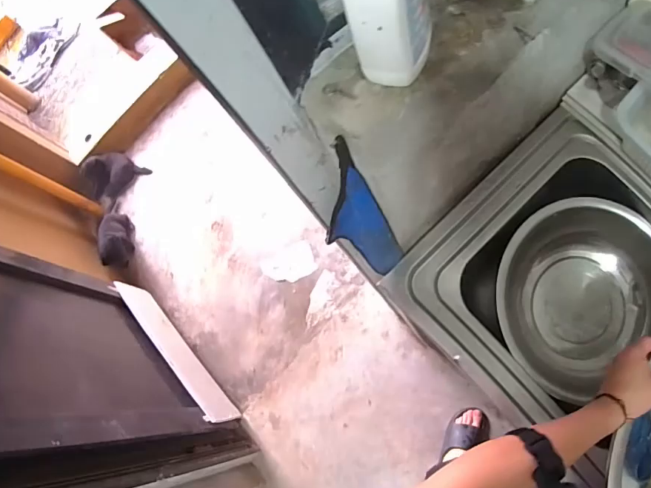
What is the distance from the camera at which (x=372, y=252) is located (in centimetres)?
65.3

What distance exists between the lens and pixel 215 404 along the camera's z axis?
4.302 feet

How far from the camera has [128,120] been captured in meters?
2.004

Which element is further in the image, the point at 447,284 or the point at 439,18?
the point at 447,284

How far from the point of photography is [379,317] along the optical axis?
144.6cm

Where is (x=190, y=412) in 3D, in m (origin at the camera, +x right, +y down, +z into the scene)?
(-0.416, 0.494, 1.270)

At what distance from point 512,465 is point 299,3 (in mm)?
432

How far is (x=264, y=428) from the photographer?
4.639 ft

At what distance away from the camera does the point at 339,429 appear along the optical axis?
1.363 m

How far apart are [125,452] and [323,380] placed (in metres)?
0.722

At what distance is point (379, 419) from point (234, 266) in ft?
2.493

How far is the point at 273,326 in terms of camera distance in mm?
1547

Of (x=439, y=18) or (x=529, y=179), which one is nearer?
(x=439, y=18)

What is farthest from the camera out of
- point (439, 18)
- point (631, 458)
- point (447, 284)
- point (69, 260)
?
point (69, 260)

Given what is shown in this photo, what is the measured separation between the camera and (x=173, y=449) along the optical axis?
1.004 m

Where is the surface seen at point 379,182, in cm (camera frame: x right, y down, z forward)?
(5.7, -6.6, 48.4)

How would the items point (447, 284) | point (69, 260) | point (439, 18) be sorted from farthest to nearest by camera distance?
point (69, 260)
point (447, 284)
point (439, 18)

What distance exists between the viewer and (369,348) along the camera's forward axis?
4.589 feet

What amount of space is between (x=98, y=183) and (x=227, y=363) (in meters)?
1.067

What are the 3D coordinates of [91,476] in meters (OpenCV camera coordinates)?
(-0.453, 0.413, 0.697)

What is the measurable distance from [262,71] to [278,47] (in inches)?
0.97

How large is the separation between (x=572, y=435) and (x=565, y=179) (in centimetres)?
141.8

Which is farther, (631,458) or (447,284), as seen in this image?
(447,284)
